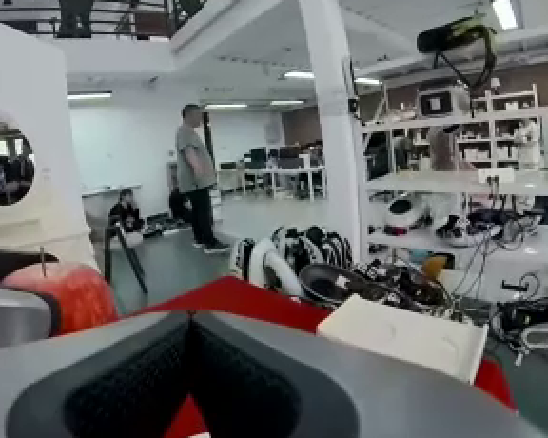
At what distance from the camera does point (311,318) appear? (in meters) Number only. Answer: 0.66
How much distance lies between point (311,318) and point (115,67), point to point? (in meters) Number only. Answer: 3.72
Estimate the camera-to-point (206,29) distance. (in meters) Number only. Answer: 2.90
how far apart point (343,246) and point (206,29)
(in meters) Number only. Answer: 2.83
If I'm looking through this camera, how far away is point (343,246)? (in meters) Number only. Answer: 2.31
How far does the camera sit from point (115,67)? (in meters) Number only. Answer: 2.93
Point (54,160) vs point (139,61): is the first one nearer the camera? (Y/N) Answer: Y
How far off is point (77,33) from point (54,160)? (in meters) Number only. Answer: 2.69
